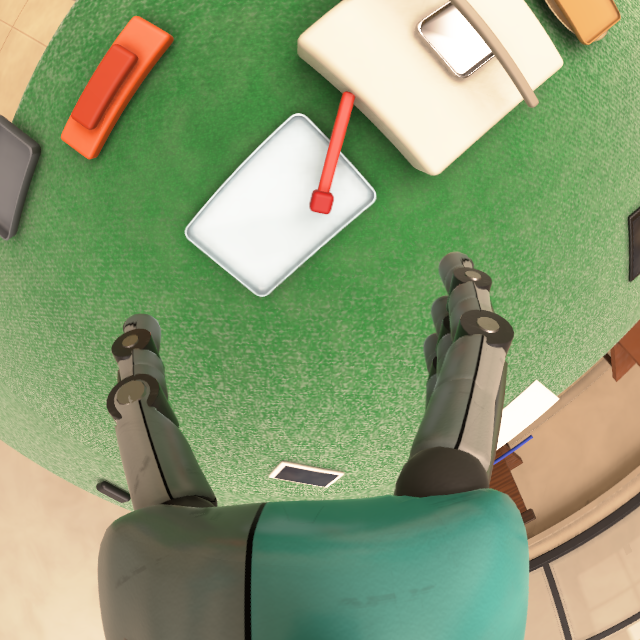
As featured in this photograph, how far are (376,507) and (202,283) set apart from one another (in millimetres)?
325

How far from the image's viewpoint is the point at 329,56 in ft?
0.559

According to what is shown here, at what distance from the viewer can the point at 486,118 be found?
0.198 m

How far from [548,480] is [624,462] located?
1.899 ft

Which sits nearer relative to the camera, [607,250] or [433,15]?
[433,15]

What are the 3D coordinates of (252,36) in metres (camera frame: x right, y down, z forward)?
(-0.058, -0.244, 0.188)

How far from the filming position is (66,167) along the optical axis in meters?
0.227

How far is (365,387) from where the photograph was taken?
0.439m

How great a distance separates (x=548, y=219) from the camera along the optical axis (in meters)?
0.303

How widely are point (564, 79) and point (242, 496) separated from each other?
930 mm

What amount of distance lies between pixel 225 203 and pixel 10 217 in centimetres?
29.3

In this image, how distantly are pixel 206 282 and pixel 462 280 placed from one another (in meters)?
0.290

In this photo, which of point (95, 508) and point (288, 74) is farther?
point (95, 508)

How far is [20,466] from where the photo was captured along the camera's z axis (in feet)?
5.195

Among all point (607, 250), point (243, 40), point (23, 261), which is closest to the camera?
point (243, 40)

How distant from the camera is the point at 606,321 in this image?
1.367 ft

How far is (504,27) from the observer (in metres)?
0.146

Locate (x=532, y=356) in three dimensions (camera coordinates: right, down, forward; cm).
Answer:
(35.6, 6.1, 44.1)

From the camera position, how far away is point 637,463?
3.642ft

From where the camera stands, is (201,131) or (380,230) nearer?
(201,131)

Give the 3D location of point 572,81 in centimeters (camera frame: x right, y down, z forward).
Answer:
(28.9, -27.3, 19.9)

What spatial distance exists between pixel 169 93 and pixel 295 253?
0.204 meters

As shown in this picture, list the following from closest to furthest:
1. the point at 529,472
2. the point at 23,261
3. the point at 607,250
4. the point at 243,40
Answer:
1. the point at 243,40
2. the point at 23,261
3. the point at 607,250
4. the point at 529,472
